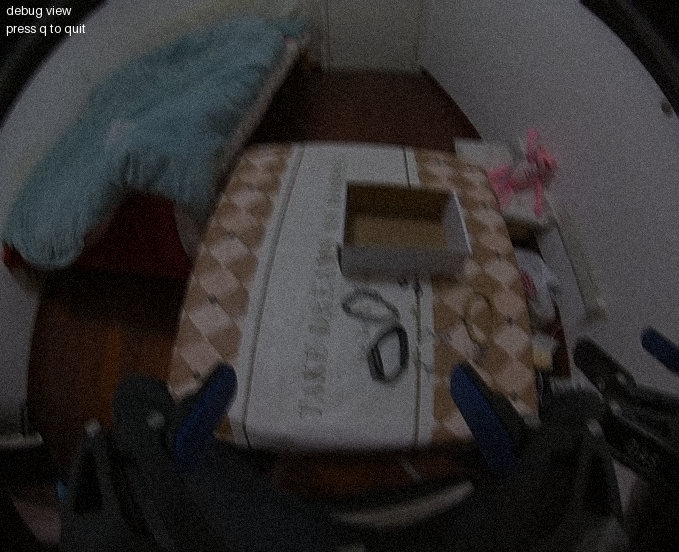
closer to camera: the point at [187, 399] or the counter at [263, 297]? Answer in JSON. {"value": "point at [187, 399]"}
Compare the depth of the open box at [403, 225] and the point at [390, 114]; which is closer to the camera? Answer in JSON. {"value": "open box at [403, 225]"}
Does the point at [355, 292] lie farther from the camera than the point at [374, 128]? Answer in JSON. {"value": false}
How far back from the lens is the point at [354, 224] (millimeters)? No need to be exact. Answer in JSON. {"value_mm": 425}
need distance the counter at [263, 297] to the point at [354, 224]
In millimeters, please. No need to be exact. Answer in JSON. {"value_mm": 189}
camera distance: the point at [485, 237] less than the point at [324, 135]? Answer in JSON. {"value": true}
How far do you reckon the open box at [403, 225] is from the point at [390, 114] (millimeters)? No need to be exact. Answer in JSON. {"value_mm": 1399}
